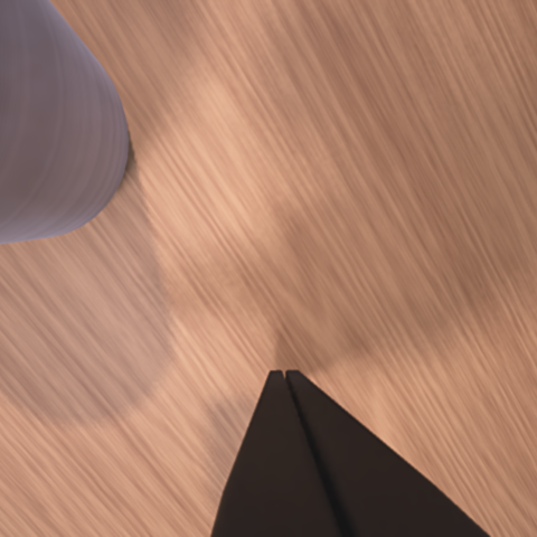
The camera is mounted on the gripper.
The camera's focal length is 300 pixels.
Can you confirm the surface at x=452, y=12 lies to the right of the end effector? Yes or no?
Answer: yes
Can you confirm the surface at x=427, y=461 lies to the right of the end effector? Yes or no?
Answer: yes
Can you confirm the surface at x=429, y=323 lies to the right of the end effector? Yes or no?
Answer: yes
